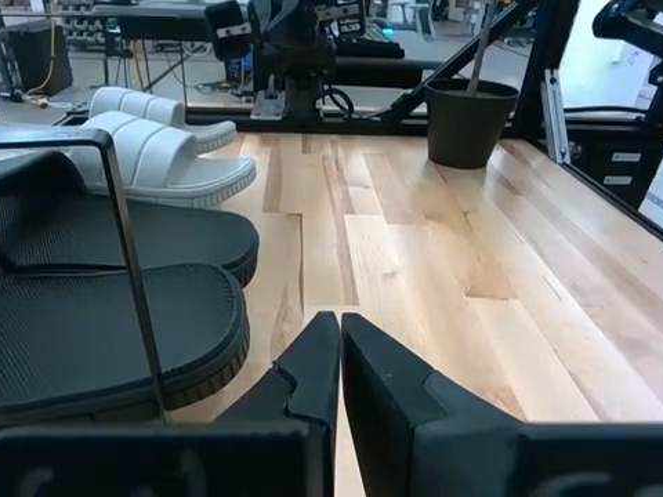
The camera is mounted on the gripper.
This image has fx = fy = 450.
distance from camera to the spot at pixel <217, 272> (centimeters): 27
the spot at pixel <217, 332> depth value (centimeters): 23
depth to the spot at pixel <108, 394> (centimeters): 19
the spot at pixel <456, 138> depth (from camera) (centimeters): 53
